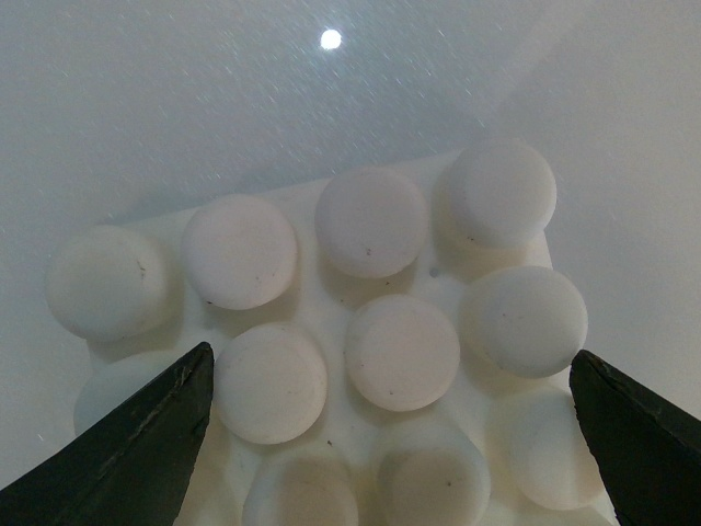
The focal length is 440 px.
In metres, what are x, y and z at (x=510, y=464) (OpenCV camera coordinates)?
(0.037, 0.045, 0.099)

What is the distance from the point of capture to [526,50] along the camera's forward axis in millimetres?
127

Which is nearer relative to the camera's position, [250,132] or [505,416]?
[505,416]

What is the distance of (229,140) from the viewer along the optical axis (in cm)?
12.5

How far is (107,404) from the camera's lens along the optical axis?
0.092 metres

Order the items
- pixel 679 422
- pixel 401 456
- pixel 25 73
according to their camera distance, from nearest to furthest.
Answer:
pixel 679 422 → pixel 401 456 → pixel 25 73

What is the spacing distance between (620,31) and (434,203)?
8.2 cm

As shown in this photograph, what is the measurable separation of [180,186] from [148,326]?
44 millimetres

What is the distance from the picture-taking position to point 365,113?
0.413 ft

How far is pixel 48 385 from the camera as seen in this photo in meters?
0.124

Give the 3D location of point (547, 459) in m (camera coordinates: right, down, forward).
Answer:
(0.043, 0.042, 0.095)

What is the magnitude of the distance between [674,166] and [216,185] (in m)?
0.136

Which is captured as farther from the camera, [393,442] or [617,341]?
[617,341]

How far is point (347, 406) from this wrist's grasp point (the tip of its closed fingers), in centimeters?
1.6

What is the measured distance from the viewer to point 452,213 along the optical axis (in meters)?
0.099

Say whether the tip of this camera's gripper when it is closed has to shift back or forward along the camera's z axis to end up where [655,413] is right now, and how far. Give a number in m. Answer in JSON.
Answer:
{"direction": "back", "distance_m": 0.023}

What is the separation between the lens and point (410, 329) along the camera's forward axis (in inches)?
3.73

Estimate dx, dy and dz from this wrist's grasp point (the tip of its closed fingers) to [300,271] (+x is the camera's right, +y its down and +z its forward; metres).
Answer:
(-0.020, -0.022, 0.009)

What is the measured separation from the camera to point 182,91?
0.125m

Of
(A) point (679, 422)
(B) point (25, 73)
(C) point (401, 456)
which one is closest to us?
(A) point (679, 422)

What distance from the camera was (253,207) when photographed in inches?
3.72

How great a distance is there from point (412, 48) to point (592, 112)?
5.7 centimetres

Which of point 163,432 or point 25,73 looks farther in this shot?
point 25,73

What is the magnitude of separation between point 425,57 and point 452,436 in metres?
0.103

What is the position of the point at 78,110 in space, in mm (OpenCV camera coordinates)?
(-78, -45, 124)

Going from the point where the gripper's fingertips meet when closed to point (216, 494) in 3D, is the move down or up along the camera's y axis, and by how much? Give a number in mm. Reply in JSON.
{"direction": "down", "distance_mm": 32}

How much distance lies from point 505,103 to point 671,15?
5.8 centimetres
